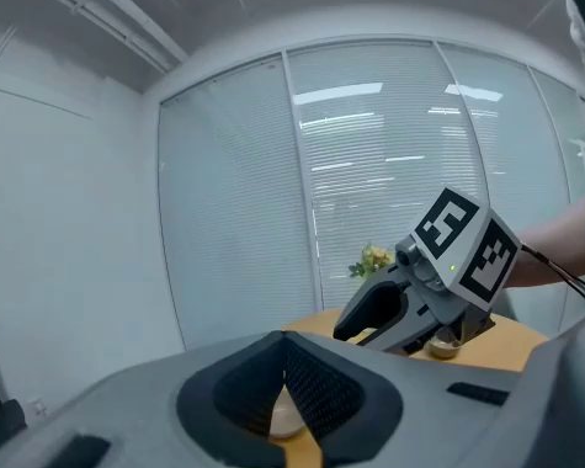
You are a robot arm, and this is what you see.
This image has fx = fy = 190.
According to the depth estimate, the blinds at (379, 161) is 36.5in from the camera.
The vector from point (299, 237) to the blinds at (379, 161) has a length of 23.5in.
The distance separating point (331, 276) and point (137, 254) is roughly 51.3in.
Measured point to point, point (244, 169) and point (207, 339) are 47.2in apart.
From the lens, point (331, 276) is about 39.3in away.
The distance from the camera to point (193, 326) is 45.6in.
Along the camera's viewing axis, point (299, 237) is 40.2in out.
